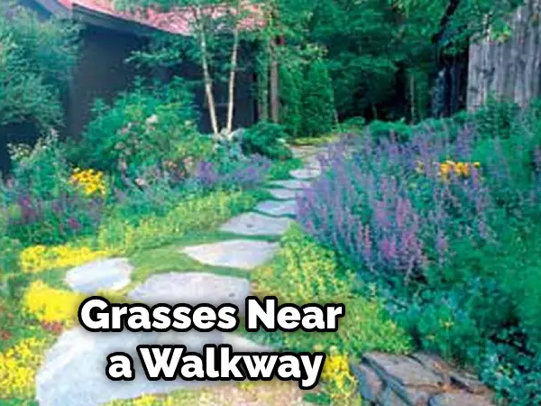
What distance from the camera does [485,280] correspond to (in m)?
2.75

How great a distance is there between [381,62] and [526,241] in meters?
10.4

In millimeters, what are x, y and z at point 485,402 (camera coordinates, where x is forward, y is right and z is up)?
(2205, 735, -686)

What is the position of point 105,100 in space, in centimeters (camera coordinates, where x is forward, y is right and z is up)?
(845, -228, 142)

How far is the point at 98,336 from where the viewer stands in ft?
9.79

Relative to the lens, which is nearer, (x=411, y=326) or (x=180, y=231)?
(x=411, y=326)

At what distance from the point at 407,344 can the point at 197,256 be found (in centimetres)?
164

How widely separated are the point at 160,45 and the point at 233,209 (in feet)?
14.5

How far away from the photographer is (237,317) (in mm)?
3003

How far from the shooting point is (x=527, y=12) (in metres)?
6.06

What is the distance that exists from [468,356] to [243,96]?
890cm

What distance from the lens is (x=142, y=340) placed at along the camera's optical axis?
2854 millimetres

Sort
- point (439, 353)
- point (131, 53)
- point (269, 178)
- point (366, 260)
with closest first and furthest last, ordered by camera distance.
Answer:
point (439, 353), point (366, 260), point (269, 178), point (131, 53)

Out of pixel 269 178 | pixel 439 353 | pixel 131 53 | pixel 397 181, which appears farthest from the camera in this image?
pixel 131 53

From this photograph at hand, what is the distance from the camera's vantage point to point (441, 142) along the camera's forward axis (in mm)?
4633

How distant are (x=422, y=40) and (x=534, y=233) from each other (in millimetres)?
10388

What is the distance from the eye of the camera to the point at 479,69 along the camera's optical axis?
7.43m

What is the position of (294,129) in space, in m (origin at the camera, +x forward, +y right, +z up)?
(10.93, 0.41, 1.29)

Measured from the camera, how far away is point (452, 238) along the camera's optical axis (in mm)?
3175

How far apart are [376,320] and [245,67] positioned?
7.00 metres

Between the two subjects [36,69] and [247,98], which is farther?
[247,98]

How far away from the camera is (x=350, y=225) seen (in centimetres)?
334

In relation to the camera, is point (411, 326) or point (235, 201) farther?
point (235, 201)
